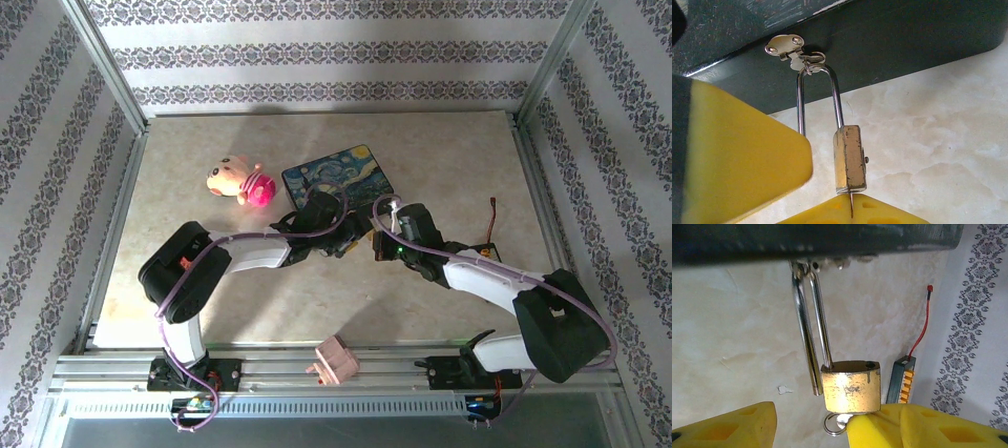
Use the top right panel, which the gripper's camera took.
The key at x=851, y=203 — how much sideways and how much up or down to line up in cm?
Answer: right: 0.0 cm and up: 1.1 cm
